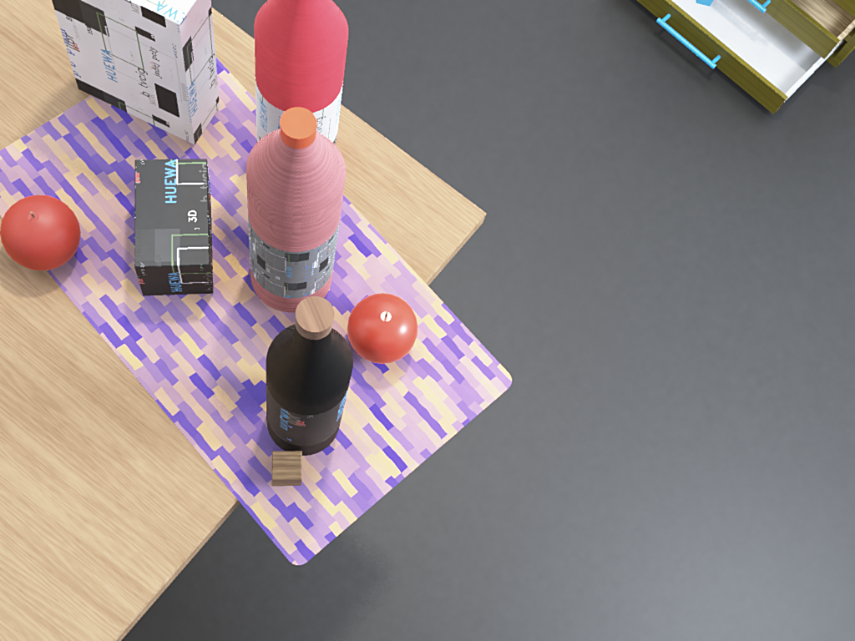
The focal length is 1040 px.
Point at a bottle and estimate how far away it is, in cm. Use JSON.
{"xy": [293, 211], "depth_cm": 90.4}
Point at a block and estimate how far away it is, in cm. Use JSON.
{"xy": [286, 467], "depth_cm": 103.0}
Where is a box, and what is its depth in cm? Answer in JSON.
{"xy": [173, 227], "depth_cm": 105.6}
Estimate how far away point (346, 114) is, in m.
1.221
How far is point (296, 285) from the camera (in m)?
1.054
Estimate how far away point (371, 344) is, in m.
1.061
